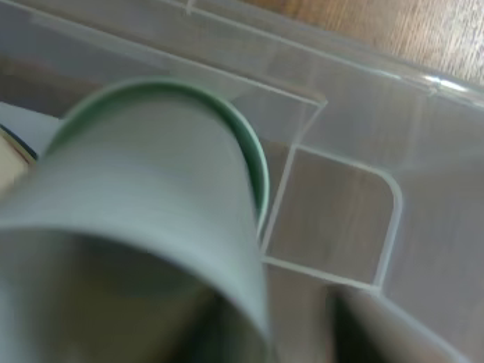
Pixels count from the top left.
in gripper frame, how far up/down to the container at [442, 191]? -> 0.078 m down
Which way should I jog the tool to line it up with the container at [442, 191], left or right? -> Right
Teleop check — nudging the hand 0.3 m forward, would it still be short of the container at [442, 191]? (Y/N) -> N
